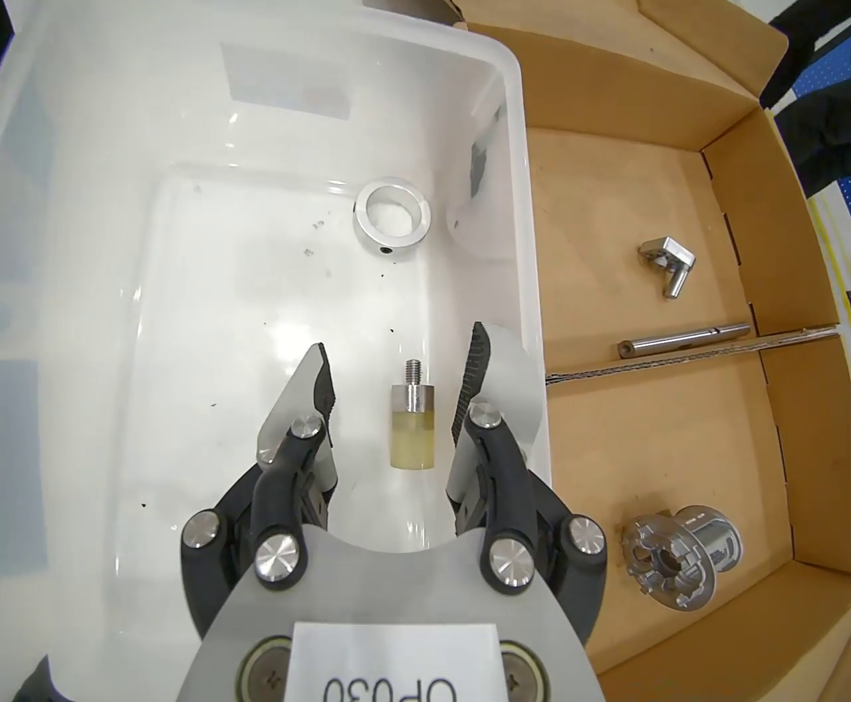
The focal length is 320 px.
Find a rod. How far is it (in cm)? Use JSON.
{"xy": [683, 338], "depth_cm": 24.6}
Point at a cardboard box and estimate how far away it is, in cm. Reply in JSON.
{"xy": [666, 433], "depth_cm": 24.2}
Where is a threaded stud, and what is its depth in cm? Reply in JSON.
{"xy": [413, 426], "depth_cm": 17.3}
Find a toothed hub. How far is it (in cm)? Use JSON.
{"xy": [683, 556], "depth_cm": 17.5}
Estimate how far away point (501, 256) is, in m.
0.133
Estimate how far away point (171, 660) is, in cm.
15.0
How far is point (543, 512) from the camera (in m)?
0.074
